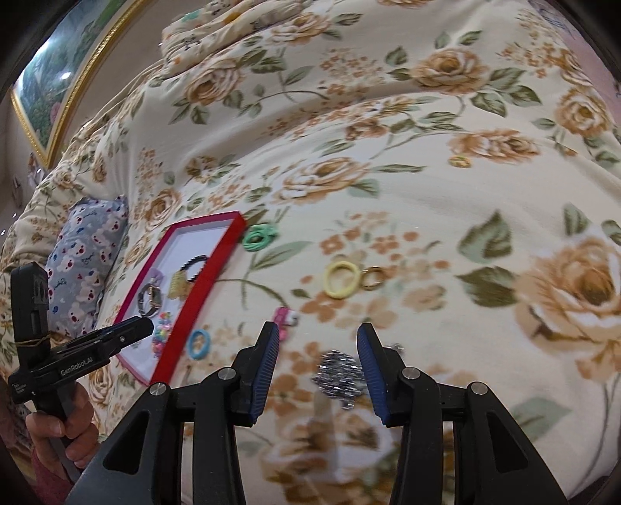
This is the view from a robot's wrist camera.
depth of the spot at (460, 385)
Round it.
0.12 m
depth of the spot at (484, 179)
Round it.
0.21 m
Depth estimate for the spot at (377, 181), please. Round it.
0.28 m
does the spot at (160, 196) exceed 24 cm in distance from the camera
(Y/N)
Y
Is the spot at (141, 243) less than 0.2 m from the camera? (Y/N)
N
